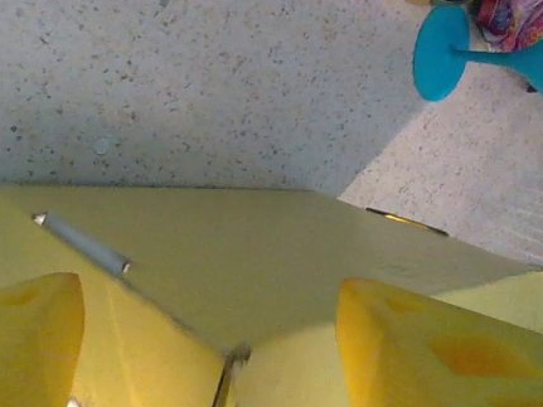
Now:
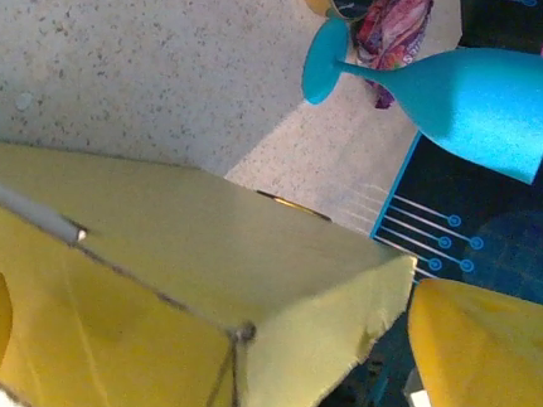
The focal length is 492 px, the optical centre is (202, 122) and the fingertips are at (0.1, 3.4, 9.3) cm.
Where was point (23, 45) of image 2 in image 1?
[92, 97]
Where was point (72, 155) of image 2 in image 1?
[154, 190]
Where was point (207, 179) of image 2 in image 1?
[303, 198]
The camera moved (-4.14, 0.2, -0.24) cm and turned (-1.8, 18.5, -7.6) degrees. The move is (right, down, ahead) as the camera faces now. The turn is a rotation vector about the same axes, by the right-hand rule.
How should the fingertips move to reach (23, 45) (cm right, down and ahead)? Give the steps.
In image 1: (92, 97)
Lens distortion: small
Corrected for the turn = (92, 97) rotated by (1.8, -18.5, 7.6) degrees = (-89, 49)
Shift in x = -89 - 23 = -112 px
Pixels from centre = -89 - 202 = -291 px
Depth = (focal length × move right - pixels from centre × move ahead) / shift = (492 × (-4.14) - (-291) × (-0.24)) / (-112) = (-2036.88 - 69.84) / (-112) = -2106.72 / (-112) = 18.8 cm
Right of the camera = (x - centre x) × depth / focal length = (23 - 202) × 18.8 / 492 = -6.8 cm
Down from the camera = (y - centre y) × depth / focal length = (45 - 122) × 18.8 / 492 = -2.9 cm
Offset = (right, down, depth) - fingertips = (-6.8, -2.9, 18.8) - (0.1, 3.4, 9.3) = (-6.9, -6.3, 9.5) cm
Is that point where the fingertips would close? no
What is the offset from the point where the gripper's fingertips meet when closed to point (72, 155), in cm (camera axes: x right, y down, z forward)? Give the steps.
In image 1: (154, 190)
Lens distortion: small
Corrected for the turn = (154, 190) rotated by (1.8, -18.5, 7.6) degrees = (-26, 161)
Shift in x = -26 - 72 = -98 px
Pixels from centre = -26 - 202 = -228 px
Depth = (focal length × move right - pixels from centre × move ahead) / shift = (492 × (-4.14) - (-228) × (-0.24)) / (-98) = (-2036.88 - 54.72) / (-98) = -2091.6 / (-98) = 21.3 cm
Right of the camera = (x - centre x) × depth / focal length = (72 - 202) × 21.3 / 492 = -5.6 cm
Down from the camera = (y - centre y) × depth / focal length = (155 - 122) × 21.3 / 492 = 1.4 cm
Offset = (right, down, depth) - fingertips = (-5.6, 1.4, 21.3) - (0.1, 3.4, 9.3) = (-5.7, -2.0, 12.0) cm
Is that point where the fingertips would close? no
